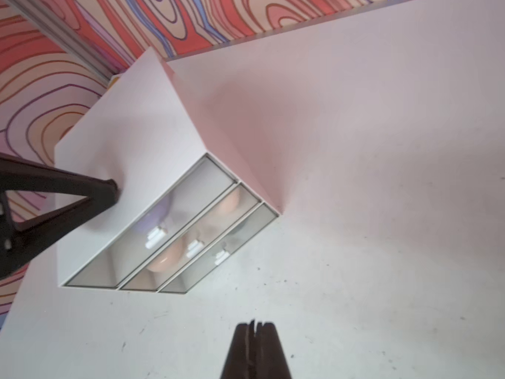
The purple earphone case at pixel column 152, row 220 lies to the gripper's left.
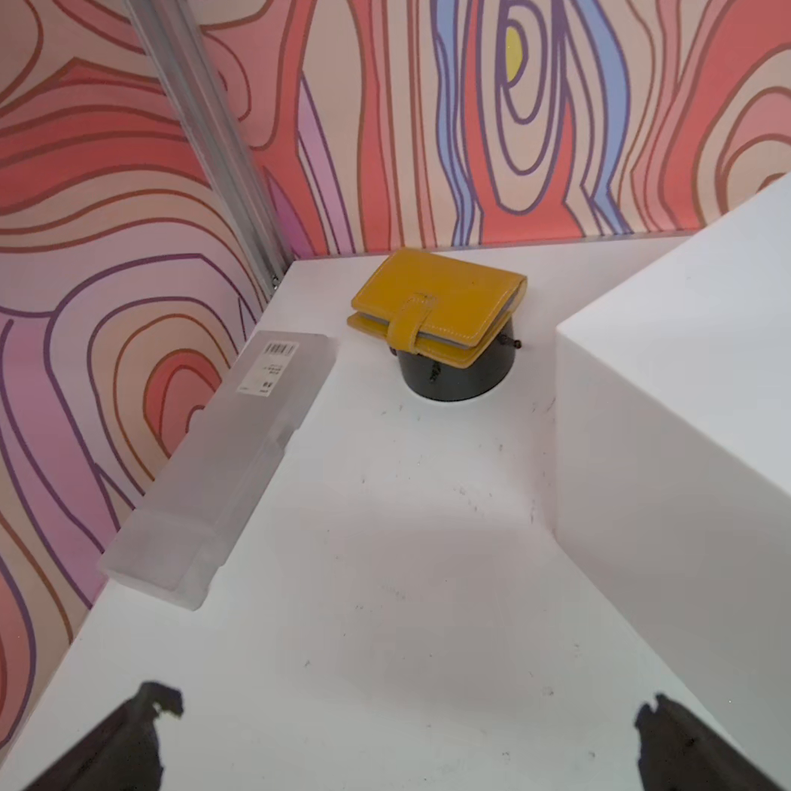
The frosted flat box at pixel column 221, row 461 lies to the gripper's left.
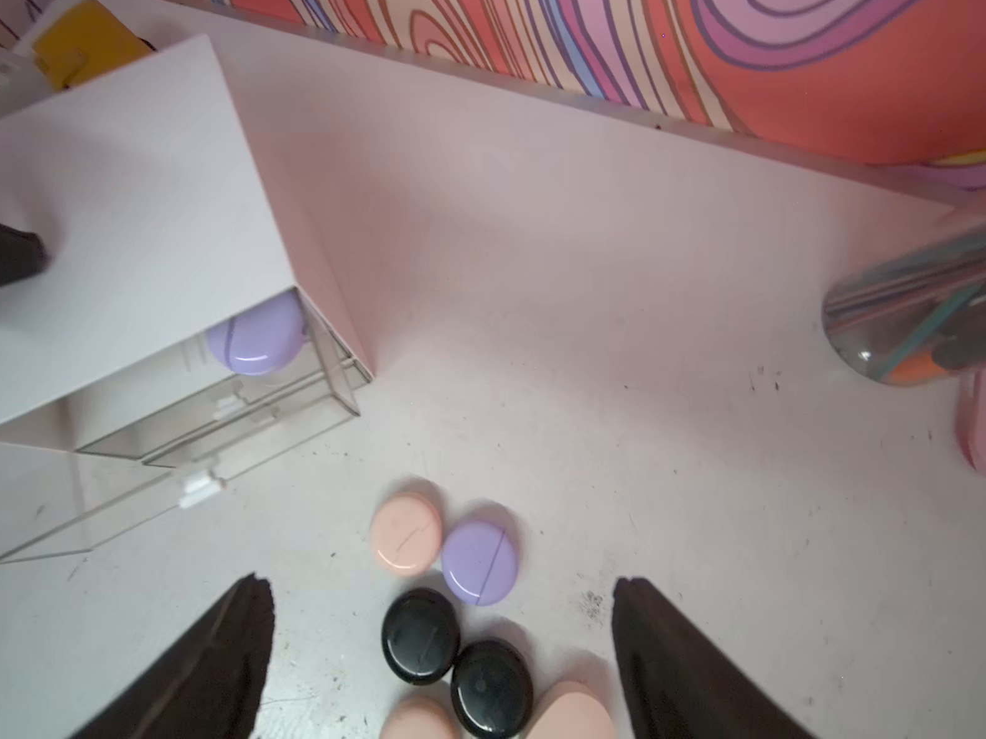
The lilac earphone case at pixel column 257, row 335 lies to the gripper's left.
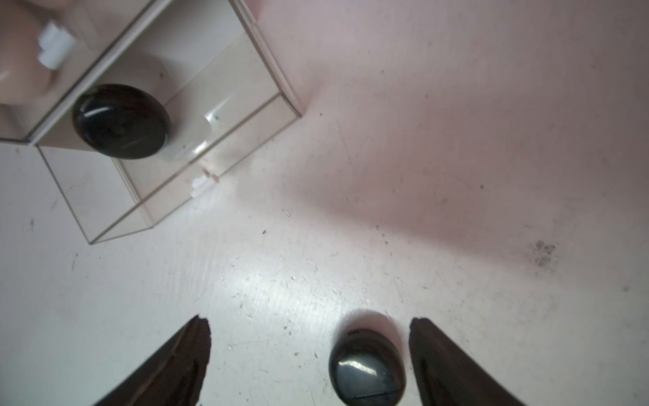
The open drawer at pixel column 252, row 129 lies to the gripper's left.
